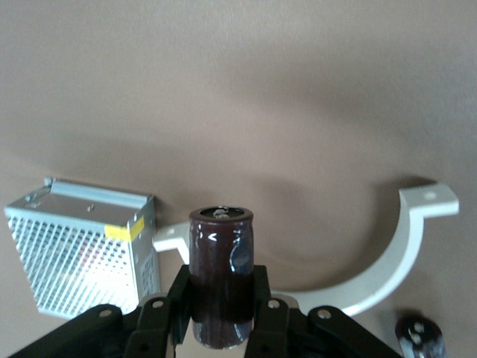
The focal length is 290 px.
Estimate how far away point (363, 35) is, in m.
0.153
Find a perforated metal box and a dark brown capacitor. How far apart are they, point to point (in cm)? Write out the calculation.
Perforated metal box: at (83, 236), depth: about 20.2 cm
Dark brown capacitor: at (220, 266), depth: about 12.5 cm
Difference across the image: about 10.2 cm
Depth difference = 20.2 - 12.5 = 7.7 cm
Distance = sqrt(difference across the image^2 + depth difference^2) = sqrt(10.2^2 + 7.7^2) = 12.8 cm
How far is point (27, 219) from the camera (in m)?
0.205
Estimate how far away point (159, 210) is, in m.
0.228
